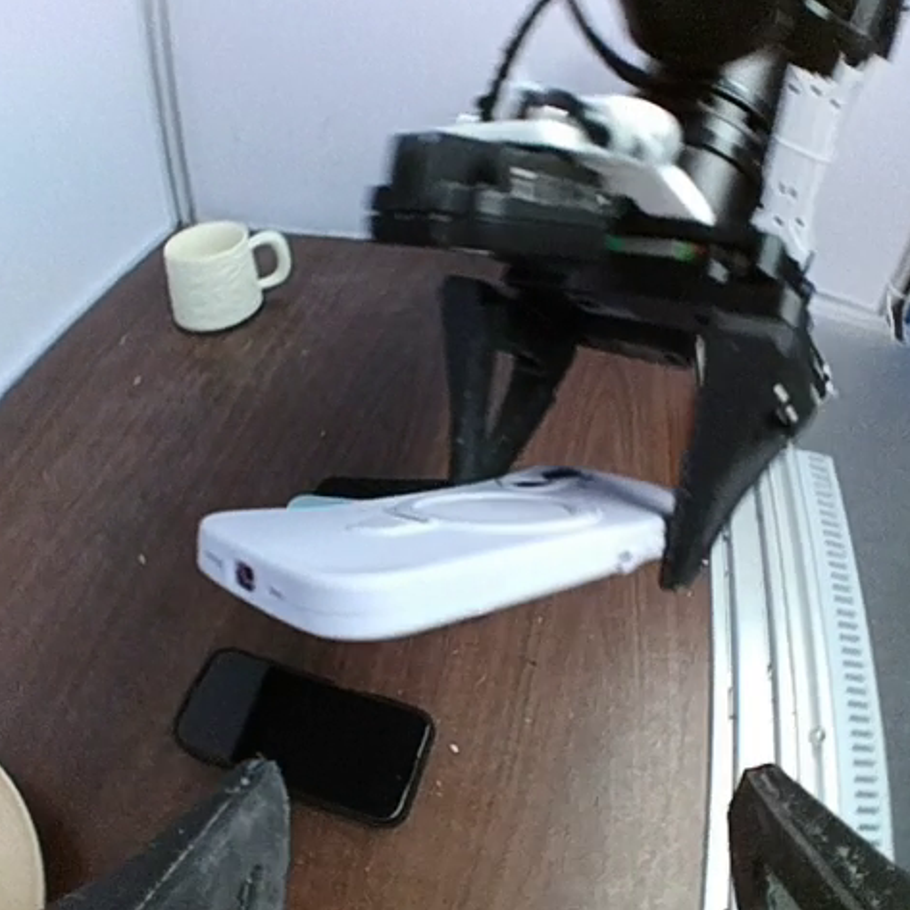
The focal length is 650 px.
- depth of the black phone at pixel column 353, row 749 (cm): 34.1
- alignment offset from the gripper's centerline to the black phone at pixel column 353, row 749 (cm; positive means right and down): -8.9, 19.9
